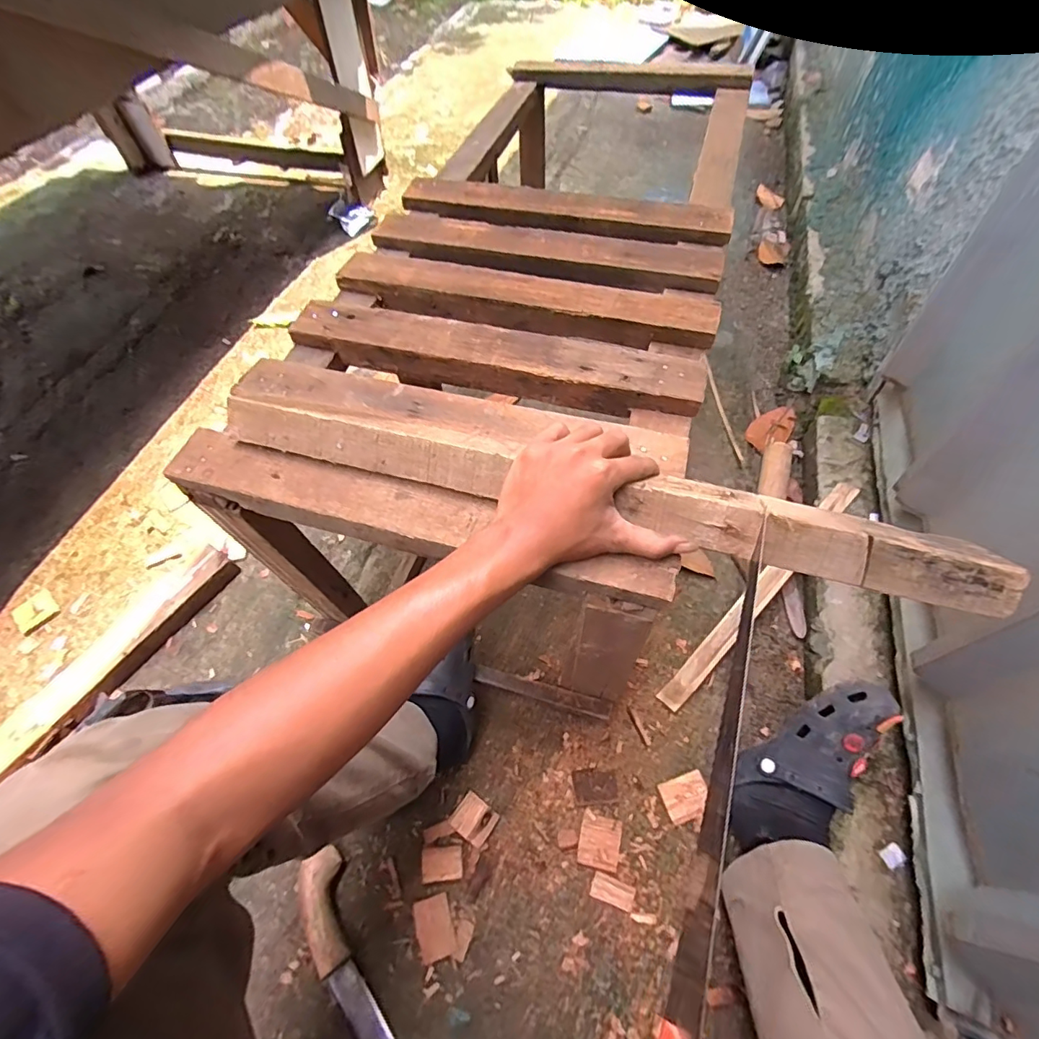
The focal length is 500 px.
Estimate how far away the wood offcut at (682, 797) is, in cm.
67.2
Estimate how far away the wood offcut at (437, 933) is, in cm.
61.5
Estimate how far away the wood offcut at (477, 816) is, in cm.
67.2
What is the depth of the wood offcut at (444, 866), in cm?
64.7
